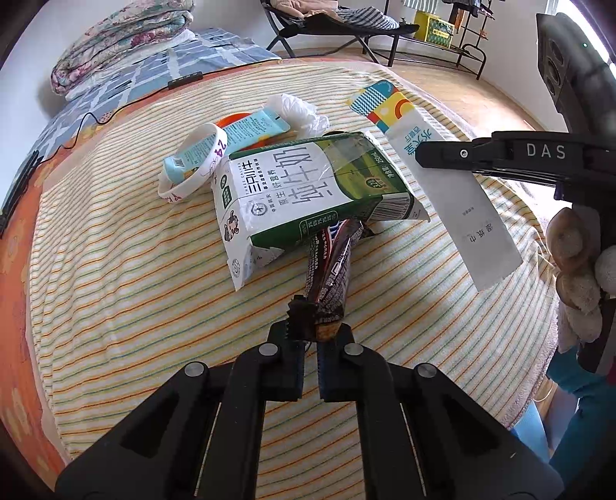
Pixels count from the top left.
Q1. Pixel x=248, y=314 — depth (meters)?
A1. approximately 0.129 m

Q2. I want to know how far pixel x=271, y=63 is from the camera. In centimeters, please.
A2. approximately 37.8 cm

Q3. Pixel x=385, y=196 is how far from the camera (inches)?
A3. approximately 5.3 in

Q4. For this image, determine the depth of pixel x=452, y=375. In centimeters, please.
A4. approximately 11.6 cm

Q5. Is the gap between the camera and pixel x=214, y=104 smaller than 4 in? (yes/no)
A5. no

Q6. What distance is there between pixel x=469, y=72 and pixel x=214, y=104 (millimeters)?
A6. approximately 2933 mm

